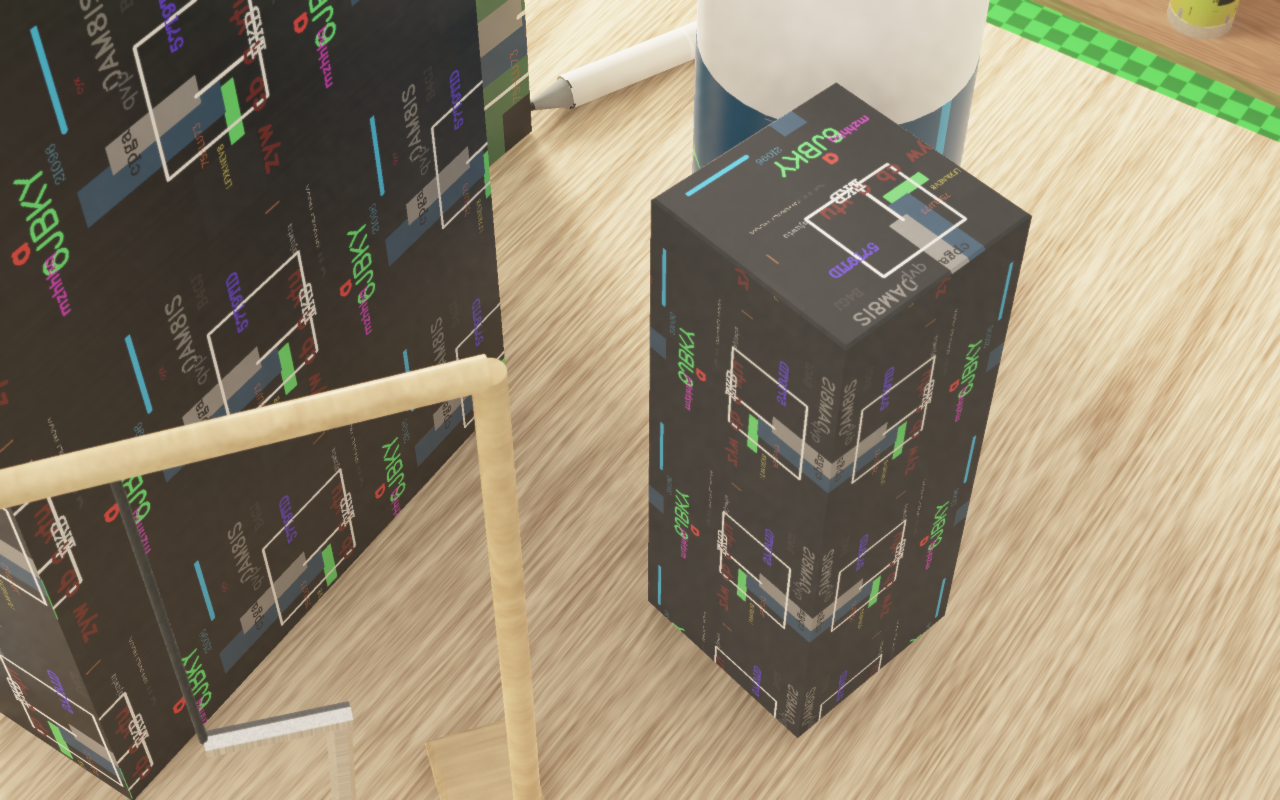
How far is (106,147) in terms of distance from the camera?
455 mm

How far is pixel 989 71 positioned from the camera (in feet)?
2.702

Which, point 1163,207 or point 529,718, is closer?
point 529,718

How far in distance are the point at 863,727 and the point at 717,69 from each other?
0.213 metres

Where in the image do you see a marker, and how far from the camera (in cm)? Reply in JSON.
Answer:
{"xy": [619, 70], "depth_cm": 80.5}

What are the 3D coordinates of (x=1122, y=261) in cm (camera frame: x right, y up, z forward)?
(18.8, 5.4, 75.1)

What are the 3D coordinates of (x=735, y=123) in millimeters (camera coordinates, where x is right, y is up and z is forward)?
(29, 84, 587)

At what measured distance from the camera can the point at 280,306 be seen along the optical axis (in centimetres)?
54.9

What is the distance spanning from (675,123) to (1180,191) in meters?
0.207

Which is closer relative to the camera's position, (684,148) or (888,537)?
(888,537)

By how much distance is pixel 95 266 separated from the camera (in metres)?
0.470

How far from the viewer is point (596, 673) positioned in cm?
63.1

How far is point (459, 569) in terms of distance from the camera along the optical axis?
2.158 feet

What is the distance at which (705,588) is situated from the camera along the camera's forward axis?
60.8cm

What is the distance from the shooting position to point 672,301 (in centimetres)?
52.5

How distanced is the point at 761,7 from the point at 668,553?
176 mm

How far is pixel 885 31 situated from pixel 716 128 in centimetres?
7.4

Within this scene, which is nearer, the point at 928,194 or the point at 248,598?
the point at 928,194
